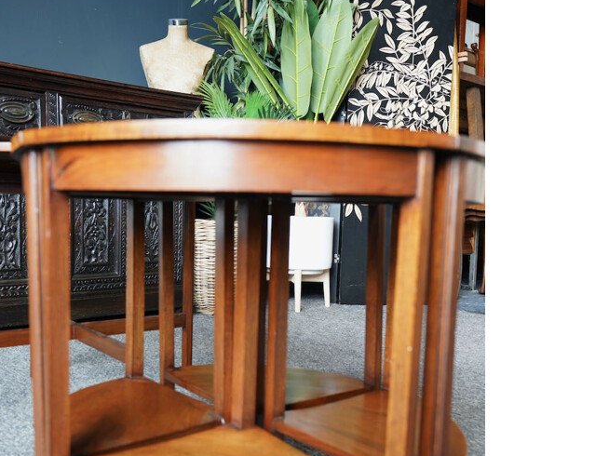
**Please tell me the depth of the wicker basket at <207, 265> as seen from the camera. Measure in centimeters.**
Approximately 256.7 cm.

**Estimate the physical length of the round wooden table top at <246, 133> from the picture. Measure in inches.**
I'd say 21.6 in.

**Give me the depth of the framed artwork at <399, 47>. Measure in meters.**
Depth: 2.842 m.

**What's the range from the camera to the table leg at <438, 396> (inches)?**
Maybe 39.8 in.

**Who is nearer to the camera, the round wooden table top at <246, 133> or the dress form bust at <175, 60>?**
the round wooden table top

